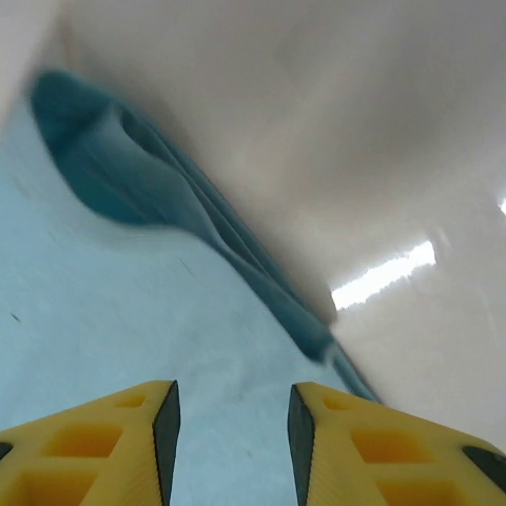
Question: is it lined up with the cloth seen at (115, 158) within 0.9 inches or not
Reply YES or NO.
Answer: NO

